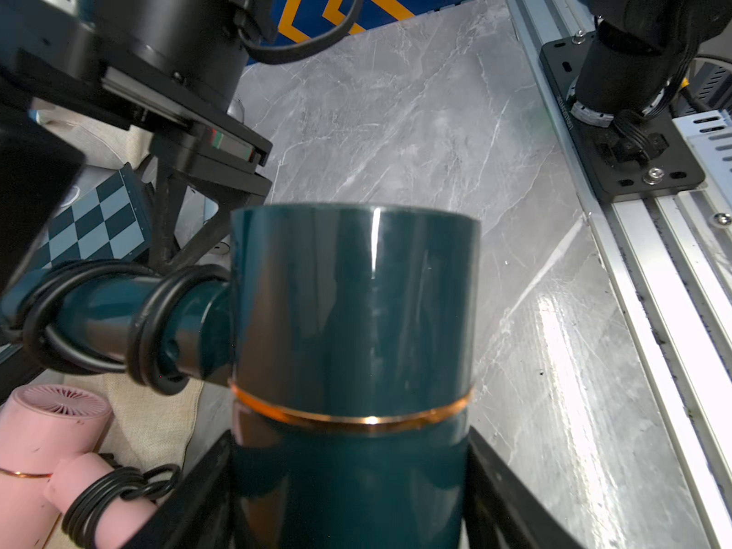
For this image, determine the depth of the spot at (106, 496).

I'd say 0.20 metres.

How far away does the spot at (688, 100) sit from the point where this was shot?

The depth is 0.29 metres.

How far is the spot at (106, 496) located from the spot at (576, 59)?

About 0.53 metres apart.

